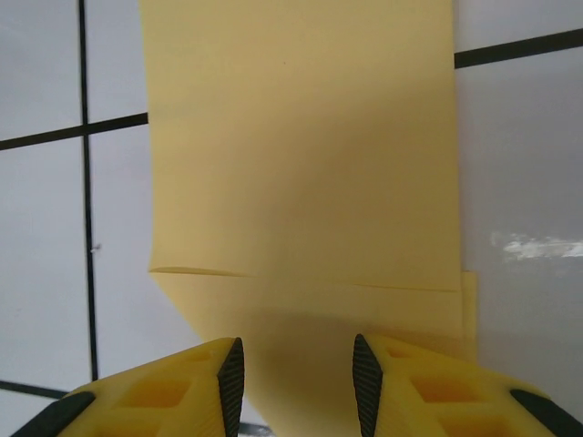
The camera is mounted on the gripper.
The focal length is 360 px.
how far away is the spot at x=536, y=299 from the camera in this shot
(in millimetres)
82 mm
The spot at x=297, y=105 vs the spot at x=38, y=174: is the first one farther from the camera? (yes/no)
no
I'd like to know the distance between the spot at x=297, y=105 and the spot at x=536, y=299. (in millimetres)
78 mm
